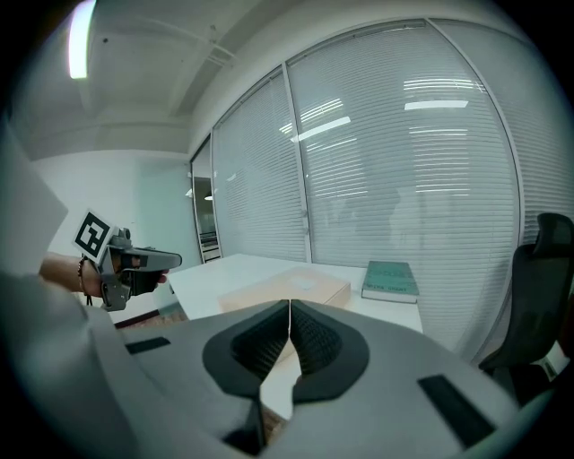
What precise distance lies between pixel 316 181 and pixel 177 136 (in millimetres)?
2765

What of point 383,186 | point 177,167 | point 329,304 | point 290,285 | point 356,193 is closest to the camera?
point 329,304

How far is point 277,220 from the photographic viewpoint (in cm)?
87.1

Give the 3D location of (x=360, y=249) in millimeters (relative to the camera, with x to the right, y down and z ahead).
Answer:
(337, 94, 584)

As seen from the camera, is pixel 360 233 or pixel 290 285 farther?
pixel 360 233

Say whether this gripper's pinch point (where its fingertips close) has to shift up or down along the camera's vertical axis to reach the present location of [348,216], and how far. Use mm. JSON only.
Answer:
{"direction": "up", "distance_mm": 115}

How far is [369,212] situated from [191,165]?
2.605 meters

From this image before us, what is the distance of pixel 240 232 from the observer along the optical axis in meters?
1.131

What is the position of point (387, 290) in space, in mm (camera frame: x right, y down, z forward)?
(279, 173, 312)

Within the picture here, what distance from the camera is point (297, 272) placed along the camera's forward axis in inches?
18.58

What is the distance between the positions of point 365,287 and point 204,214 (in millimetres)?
2433

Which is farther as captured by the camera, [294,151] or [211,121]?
[211,121]

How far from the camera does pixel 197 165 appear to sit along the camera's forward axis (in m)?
1.929

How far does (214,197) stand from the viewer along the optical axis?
1360 mm

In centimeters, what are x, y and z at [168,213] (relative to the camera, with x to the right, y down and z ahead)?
(-179.0, -23.7, 163.3)

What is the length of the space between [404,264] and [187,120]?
356.0 centimetres

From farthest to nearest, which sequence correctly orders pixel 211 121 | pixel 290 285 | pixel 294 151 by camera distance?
pixel 211 121 → pixel 294 151 → pixel 290 285

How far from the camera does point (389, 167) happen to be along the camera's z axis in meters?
0.460

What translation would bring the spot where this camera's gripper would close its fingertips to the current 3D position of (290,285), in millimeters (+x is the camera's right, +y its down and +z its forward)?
(14, 114, 280)

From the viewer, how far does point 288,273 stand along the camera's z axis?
0.471 metres

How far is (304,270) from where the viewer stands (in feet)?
1.605

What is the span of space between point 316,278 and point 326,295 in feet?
0.325

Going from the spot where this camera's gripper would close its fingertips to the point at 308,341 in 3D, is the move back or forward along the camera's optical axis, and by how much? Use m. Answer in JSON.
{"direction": "back", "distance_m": 0.031}

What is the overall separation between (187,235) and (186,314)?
197.6 cm

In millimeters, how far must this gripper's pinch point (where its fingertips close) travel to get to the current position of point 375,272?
471

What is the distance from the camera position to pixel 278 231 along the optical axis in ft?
2.883
